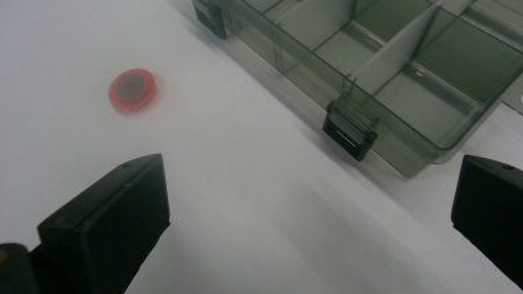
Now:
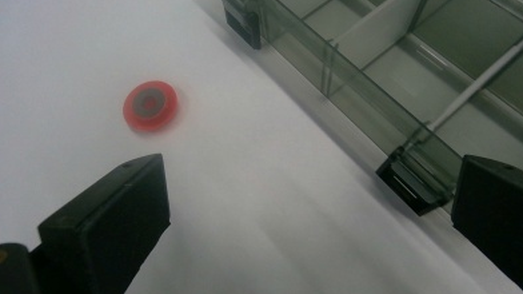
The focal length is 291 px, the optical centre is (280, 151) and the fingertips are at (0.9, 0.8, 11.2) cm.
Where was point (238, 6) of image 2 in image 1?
[203, 1]
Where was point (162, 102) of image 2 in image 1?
[142, 85]
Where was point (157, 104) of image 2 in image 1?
[138, 87]
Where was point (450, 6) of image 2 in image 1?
out of view
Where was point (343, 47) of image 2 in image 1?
[286, 26]
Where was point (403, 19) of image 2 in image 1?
[341, 6]
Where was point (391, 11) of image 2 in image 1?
out of view
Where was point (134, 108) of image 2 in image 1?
[118, 92]
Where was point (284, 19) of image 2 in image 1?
[240, 8]
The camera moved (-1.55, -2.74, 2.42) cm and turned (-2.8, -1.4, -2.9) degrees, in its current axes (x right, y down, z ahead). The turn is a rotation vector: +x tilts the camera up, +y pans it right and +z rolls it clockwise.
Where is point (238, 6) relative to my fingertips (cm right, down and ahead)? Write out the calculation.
In image 1: (203, 1)
Lens distortion: small
Without the rotation = (203, 1) rotated by (2.8, 1.4, 2.9) degrees = (217, -20)
Parallax in y = -20 - 6 = -26 px
Pixels from centre = -20 - 151 = -171 px
Depth = (focal length × move down - pixels from centre × move ahead) / parallax = (291 × (-2.74) - (-171) × 2.42) / (-26) = (-797.34 - (-413.82)) / (-26) = -383.52 / (-26) = 14.8 cm
Right of the camera = (x - centre x) × depth / focal length = (238 - 280) × 14.8 / 291 = -2.1 cm
Down from the camera = (y - centre y) × depth / focal length = (6 - 151) × 14.8 / 291 = -7.4 cm
From the fingertips = (right, down, depth) - fingertips = (-2.1, -7.4, 14.8) - (0.9, 0.8, 11.2) = (-3.0, -8.2, 3.6) cm
Between the fingers? no
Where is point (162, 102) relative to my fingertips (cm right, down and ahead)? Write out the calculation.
In image 1: (142, 85)
Lens distortion: small
Without the rotation = (142, 85) rotated by (2.8, 1.4, 2.9) degrees = (153, 64)
Parallax in y = 64 - 102 = -38 px
Pixels from centre = 64 - 151 = -87 px
Depth = (focal length × move down - pixels from centre × move ahead) / parallax = (291 × (-2.74) - (-87) × 2.42) / (-38) = (-797.34 - (-210.54)) / (-38) = -586.8 / (-38) = 15.4 cm
Right of the camera = (x - centre x) × depth / focal length = (162 - 280) × 15.4 / 291 = -6.2 cm
Down from the camera = (y - centre y) × depth / focal length = (102 - 151) × 15.4 / 291 = -2.6 cm
From the fingertips = (right, down, depth) - fingertips = (-6.2, -2.6, 15.4) - (0.9, 0.8, 11.2) = (-7.1, -3.4, 4.2) cm
Between the fingers? no
